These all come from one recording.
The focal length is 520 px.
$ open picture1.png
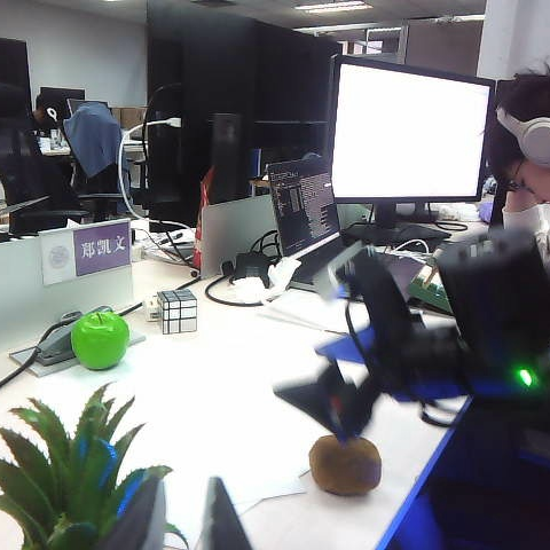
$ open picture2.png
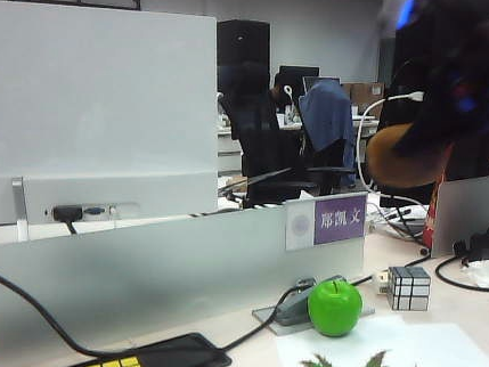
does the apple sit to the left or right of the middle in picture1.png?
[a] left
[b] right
a
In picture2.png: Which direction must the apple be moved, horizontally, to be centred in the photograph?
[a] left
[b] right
a
